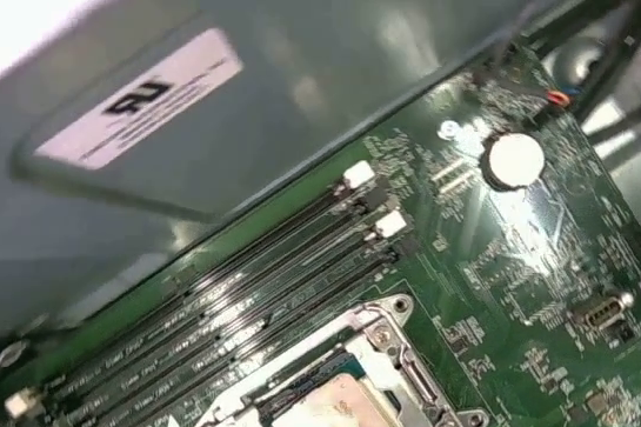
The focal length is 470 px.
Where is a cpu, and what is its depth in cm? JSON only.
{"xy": [328, 424], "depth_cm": 18.0}
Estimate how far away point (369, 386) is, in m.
0.180
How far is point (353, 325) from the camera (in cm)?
18.2
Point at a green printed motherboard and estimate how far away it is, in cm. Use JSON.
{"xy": [539, 286], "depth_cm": 18.5}
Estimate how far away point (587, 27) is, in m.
0.193
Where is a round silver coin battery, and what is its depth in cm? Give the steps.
Pixel: (512, 158)
Edges: (480, 164), (544, 159)
Size in pixels = √((544 − 480)² + (164 − 159)²) = 64 px
Real size ≈ 2.4 cm
Depth = focal length × real size / size in pixels = 470 × 2.4 / 64 = 17.6 cm
